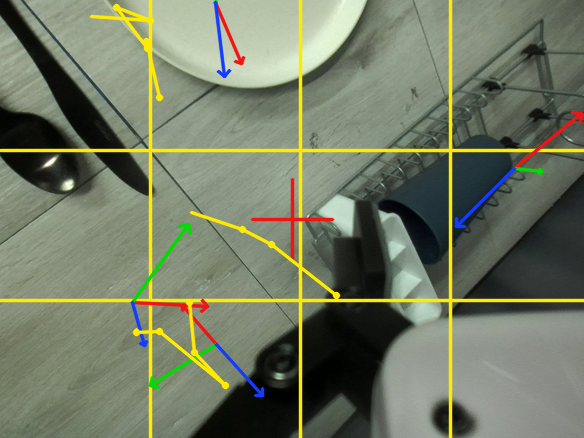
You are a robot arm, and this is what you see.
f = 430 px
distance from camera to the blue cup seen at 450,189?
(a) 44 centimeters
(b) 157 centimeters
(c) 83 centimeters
a
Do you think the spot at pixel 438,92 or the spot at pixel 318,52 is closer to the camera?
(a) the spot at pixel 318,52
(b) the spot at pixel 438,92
a
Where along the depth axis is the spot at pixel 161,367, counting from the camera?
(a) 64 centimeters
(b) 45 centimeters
b
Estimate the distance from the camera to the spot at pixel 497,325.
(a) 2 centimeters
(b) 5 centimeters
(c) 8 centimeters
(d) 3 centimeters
c
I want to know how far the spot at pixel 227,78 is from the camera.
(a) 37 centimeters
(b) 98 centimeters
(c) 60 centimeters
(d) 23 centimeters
a
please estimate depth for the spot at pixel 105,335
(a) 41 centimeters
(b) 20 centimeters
a
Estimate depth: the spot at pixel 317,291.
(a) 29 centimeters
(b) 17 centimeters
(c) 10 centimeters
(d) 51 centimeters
d
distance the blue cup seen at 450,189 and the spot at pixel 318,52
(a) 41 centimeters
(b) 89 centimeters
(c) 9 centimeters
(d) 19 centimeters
d
